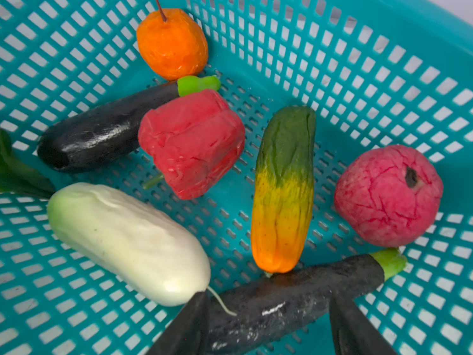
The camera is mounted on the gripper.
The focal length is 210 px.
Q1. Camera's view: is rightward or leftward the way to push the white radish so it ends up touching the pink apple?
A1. rightward

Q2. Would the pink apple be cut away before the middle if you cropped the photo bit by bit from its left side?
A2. no

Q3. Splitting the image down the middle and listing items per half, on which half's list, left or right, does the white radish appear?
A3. left

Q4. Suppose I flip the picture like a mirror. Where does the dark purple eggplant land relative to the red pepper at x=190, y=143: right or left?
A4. left

